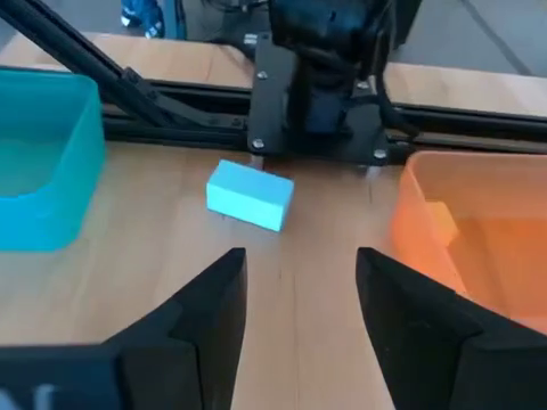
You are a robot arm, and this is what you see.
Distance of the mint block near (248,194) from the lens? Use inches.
Around 11.1 in.
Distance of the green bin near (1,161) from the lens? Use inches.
Around 12.2 in.
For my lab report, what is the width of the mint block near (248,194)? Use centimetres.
Around 4.4 cm.
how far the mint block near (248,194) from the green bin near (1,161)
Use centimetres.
Around 21.9 cm.
